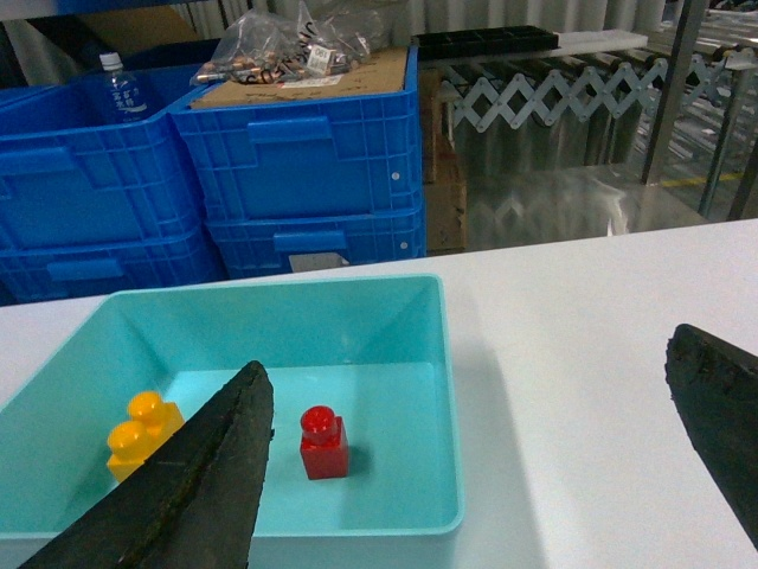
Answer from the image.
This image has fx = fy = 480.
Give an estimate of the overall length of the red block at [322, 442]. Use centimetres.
5.6
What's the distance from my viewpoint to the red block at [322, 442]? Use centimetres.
36.0
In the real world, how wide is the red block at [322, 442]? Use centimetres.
3.6
